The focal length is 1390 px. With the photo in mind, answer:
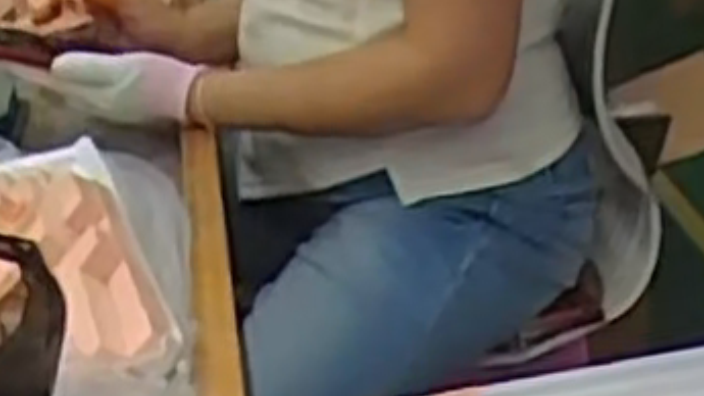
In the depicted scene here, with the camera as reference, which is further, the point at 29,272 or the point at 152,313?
the point at 152,313

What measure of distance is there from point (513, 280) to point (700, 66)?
96.9 centimetres

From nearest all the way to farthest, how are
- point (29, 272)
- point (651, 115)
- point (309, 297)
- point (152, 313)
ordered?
1. point (29, 272)
2. point (152, 313)
3. point (309, 297)
4. point (651, 115)

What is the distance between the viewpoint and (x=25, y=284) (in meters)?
0.685

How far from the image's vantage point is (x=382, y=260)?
1.174 meters

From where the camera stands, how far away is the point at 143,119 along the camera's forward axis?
123.2cm

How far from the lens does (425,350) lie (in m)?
1.201

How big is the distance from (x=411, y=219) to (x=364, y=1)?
0.191 m

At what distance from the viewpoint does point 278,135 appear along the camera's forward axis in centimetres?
120.6

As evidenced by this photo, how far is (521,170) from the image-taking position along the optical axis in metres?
1.282

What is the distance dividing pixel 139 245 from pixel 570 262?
49.4 cm

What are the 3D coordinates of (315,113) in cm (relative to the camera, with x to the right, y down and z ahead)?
(-3.2, -7.2, 119.1)

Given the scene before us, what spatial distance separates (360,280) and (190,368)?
1.124 feet

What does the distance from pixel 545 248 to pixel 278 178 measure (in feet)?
0.824

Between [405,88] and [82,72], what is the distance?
0.273 meters

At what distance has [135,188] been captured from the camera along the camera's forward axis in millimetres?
1072

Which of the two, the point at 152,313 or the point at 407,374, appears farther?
the point at 407,374

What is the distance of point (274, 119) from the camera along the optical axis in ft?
3.897

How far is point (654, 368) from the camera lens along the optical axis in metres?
1.122

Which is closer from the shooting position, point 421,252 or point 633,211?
point 421,252

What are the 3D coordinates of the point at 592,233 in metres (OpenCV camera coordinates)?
(0.227, 0.034, 1.338)

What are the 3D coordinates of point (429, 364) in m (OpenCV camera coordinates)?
(0.068, 0.145, 1.222)

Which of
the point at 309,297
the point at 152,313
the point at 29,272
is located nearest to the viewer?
the point at 29,272
